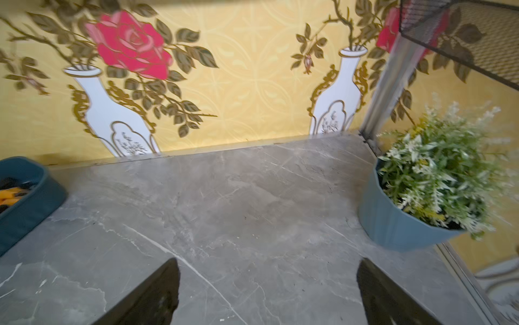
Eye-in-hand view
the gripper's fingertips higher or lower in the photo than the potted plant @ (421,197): lower
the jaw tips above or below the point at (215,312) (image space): above
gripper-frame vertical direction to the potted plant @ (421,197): down
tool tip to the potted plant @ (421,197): 0.22 m
